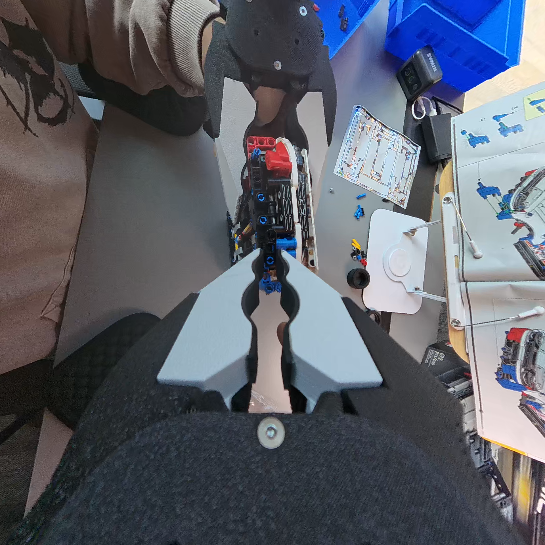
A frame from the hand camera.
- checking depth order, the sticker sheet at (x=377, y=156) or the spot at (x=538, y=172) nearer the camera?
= spot at (x=538, y=172)
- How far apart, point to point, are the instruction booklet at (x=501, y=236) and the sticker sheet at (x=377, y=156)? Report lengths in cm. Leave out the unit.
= 29.9
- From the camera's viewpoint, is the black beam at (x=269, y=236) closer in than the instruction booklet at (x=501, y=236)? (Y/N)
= Y.
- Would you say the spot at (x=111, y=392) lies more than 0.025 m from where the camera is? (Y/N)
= Y.
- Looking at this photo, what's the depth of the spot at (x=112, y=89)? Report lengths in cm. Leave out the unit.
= 33.6
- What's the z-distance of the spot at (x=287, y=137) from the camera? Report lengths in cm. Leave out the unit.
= 20.2
